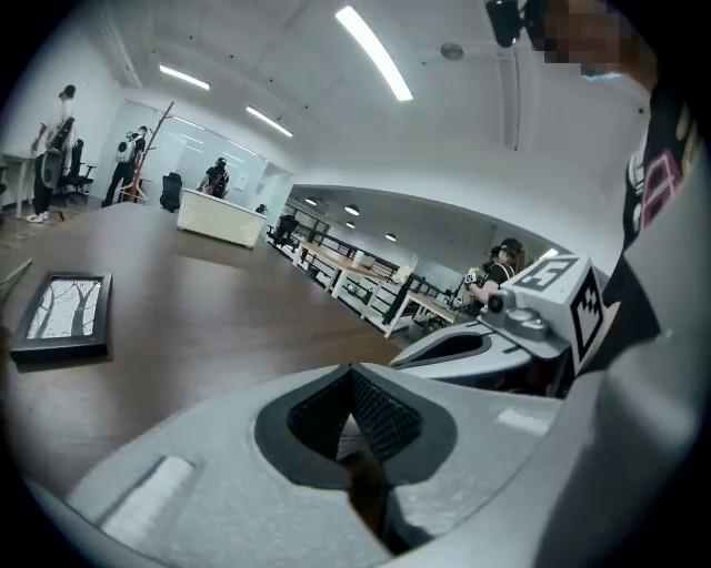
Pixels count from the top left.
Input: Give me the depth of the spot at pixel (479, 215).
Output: I'd estimate 190.1 centimetres.
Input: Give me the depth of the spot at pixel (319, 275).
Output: I'd estimate 340.2 centimetres.
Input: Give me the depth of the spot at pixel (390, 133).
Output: I'd estimate 273.2 centimetres.
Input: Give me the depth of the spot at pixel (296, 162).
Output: I'd estimate 435.5 centimetres.
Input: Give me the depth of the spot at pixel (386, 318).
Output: I'd estimate 256.4 centimetres.
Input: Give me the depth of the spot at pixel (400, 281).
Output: I'd estimate 242.5 centimetres.
